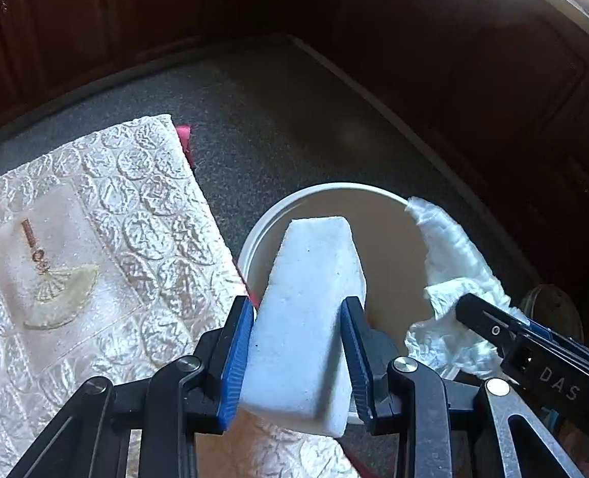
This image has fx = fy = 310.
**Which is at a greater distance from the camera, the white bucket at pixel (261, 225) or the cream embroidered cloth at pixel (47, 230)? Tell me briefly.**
Probably the white bucket.

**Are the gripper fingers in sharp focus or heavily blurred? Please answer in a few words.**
In reasonably sharp focus

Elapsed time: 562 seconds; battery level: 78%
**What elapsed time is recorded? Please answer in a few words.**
562 seconds

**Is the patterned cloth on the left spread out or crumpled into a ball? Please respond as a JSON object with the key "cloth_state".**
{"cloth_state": "spread out"}

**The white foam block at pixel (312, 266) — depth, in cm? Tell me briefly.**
Somewhere near 12.4 centimetres.

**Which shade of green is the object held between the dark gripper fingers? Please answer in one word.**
White

